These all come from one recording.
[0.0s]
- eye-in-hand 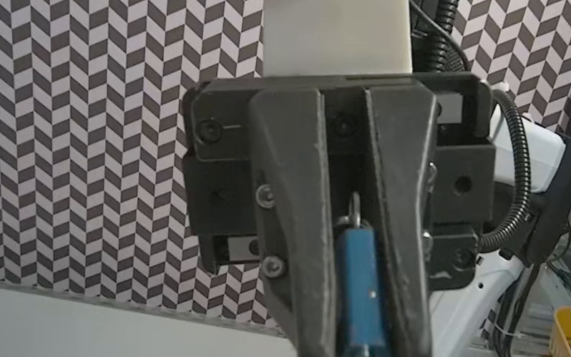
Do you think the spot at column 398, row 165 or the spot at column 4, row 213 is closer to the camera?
The spot at column 398, row 165
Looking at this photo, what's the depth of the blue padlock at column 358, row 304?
About 93 millimeters
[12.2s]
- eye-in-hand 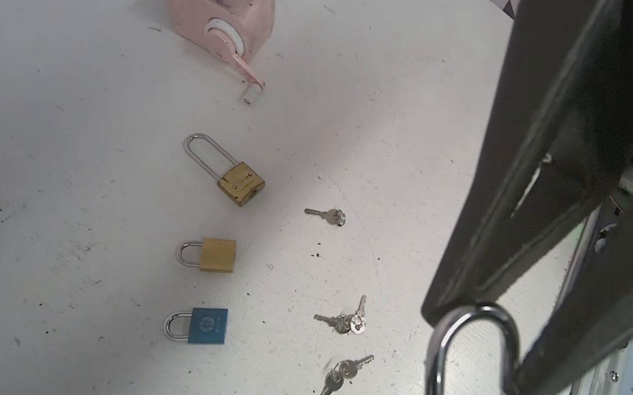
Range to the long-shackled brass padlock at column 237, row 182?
About 331 millimeters
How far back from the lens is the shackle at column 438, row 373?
About 87 millimeters
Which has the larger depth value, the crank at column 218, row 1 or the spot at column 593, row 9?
The crank at column 218, row 1
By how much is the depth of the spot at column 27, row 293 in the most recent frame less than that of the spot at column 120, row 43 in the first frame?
408 millimeters
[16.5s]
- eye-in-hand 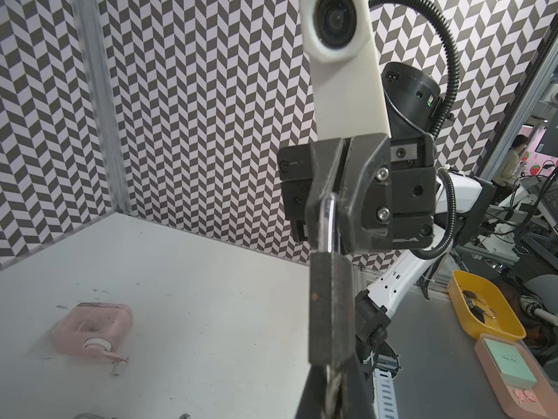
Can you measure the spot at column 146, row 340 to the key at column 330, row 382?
About 524 millimeters
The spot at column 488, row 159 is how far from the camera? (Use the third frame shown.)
About 511 millimeters
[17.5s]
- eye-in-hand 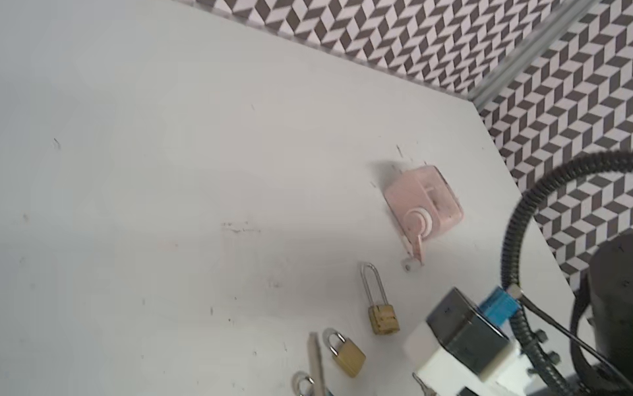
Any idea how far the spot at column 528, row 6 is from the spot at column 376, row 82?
About 313 millimeters
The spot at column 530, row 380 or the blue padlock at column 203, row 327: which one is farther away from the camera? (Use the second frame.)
The blue padlock at column 203, row 327
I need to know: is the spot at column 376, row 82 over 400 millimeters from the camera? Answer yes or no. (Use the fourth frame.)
Yes
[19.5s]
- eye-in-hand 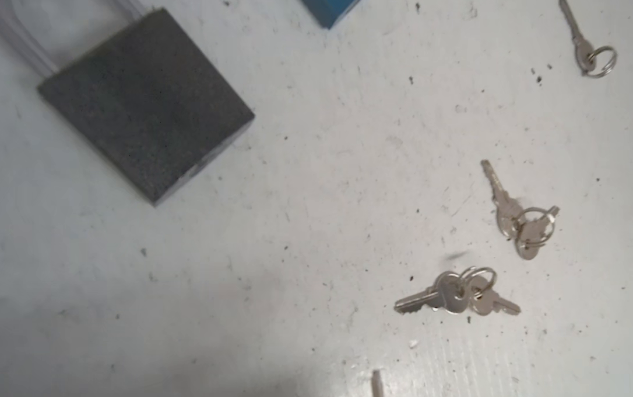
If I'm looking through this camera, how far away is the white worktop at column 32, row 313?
About 95 millimeters
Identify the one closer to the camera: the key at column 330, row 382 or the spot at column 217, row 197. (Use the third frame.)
The key at column 330, row 382
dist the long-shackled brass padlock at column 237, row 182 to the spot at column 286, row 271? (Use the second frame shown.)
About 83 millimeters
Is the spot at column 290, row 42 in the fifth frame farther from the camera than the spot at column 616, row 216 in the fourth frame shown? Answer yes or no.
No
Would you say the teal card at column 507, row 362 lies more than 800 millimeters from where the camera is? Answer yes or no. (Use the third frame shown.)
No
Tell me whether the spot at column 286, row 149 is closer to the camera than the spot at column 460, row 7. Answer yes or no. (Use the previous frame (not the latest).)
Yes
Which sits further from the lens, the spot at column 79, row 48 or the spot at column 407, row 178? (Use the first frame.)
The spot at column 79, row 48
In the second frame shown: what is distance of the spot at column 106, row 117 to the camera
About 353 millimeters
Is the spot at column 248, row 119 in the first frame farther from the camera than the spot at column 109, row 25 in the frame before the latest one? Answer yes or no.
No
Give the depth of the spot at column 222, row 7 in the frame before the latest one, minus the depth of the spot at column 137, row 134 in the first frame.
-145 millimeters
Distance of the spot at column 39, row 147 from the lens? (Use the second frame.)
About 331 millimeters
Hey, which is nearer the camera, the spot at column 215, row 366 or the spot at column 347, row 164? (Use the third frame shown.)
The spot at column 347, row 164
